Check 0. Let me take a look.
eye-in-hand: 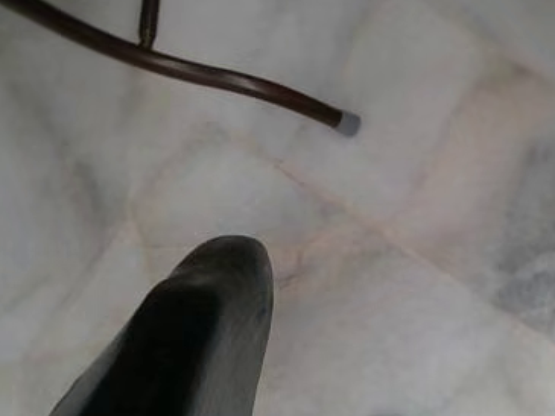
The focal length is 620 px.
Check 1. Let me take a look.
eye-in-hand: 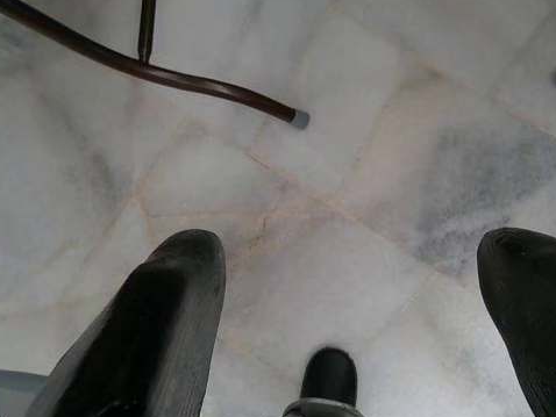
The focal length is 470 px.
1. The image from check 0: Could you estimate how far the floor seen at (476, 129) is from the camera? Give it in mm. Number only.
680
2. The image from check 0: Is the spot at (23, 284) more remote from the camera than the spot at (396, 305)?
yes
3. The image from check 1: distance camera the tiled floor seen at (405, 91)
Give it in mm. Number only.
696
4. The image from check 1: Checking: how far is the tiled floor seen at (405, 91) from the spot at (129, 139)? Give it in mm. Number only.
433
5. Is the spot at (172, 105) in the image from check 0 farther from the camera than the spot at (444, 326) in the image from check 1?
yes
